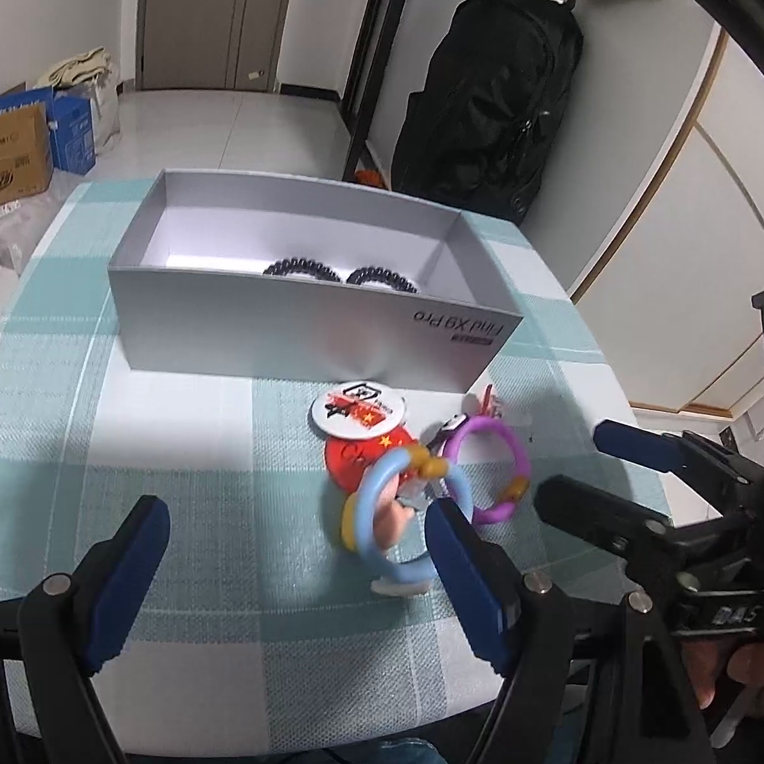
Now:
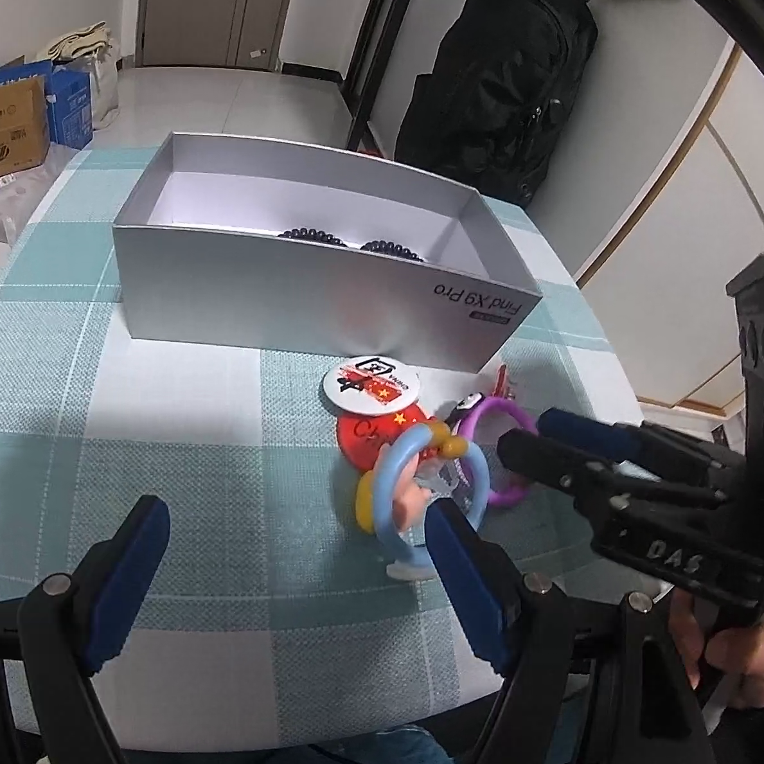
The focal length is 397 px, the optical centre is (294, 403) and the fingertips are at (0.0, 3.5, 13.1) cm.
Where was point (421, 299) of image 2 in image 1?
[405, 326]
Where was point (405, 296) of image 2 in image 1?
[389, 324]
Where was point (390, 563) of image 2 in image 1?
[375, 579]
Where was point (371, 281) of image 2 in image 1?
[355, 311]
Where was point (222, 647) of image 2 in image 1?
[216, 658]
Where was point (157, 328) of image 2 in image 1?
[155, 360]
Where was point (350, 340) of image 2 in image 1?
[337, 366]
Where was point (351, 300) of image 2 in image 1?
[335, 329]
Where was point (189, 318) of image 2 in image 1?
[184, 349]
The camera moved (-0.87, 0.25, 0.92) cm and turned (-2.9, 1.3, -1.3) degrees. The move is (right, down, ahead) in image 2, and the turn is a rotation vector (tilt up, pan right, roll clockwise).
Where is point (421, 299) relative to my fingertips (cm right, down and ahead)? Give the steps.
In image 1: (405, 326)
Lens distortion: too large to triangulate
Depth ~ 15.3 cm
Right of the camera ~ 5.2 cm
Down from the camera ~ -4.2 cm
Offset = (right, down, depth) - fingertips = (5.2, -4.2, 15.3) - (0.0, 3.5, 13.1) = (5.2, -7.7, 2.2) cm
Between the fingers? no
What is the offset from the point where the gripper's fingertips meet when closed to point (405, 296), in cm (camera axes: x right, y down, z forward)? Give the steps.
In image 1: (389, 324)
Lens distortion: too large to triangulate
Depth ~ 15.2 cm
Right of the camera ~ 4.5 cm
Down from the camera ~ -4.3 cm
Offset = (right, down, depth) - fingertips = (4.5, -4.3, 15.2) - (0.0, 3.5, 13.1) = (4.5, -7.8, 2.1) cm
Between the fingers? no
